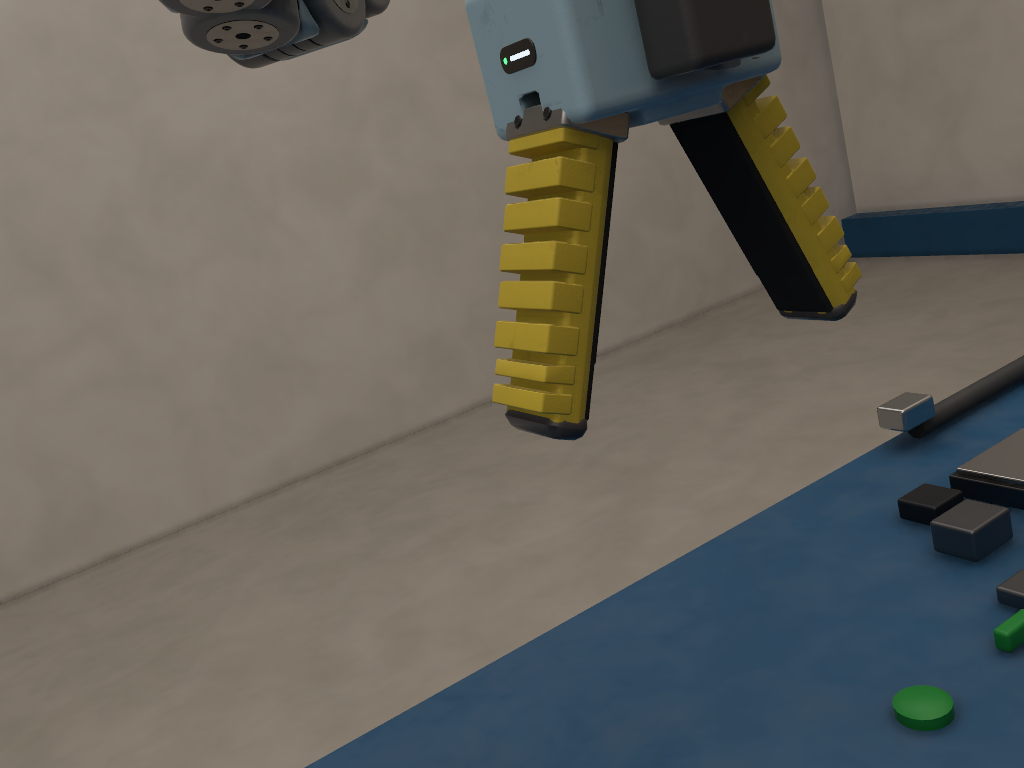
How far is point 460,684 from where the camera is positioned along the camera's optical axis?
2.568 ft

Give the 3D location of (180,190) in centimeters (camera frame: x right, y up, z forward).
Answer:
(-143.1, 83.5, 413.6)

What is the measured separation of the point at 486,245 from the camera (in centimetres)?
490.5

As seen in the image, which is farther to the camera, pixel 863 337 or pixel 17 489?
pixel 863 337

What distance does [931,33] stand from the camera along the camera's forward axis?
5.26 metres

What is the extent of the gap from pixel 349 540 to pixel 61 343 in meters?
1.50

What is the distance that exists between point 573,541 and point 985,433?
86.04 inches

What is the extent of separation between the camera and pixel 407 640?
275.0 centimetres

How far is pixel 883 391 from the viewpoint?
3.67m

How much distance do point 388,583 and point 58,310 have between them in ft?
6.28

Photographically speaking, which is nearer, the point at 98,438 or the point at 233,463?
the point at 98,438

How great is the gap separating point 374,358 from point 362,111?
116.8cm

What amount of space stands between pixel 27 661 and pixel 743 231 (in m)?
3.59

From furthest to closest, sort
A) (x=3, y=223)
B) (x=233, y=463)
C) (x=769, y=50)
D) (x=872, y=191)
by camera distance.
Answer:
1. (x=872, y=191)
2. (x=233, y=463)
3. (x=3, y=223)
4. (x=769, y=50)

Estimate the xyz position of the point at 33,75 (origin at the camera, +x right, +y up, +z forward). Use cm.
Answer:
(-190.6, 122.9, 381.8)

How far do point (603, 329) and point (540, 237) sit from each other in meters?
5.06

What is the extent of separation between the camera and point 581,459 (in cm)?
381.3

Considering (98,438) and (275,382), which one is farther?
(275,382)

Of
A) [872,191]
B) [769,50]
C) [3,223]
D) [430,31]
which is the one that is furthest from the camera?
[872,191]

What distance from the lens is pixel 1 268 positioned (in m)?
3.83

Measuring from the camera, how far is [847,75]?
580.2 centimetres

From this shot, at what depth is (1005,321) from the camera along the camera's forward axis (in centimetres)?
409.6

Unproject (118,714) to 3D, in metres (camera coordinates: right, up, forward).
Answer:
(-1.138, -0.956, 2.772)
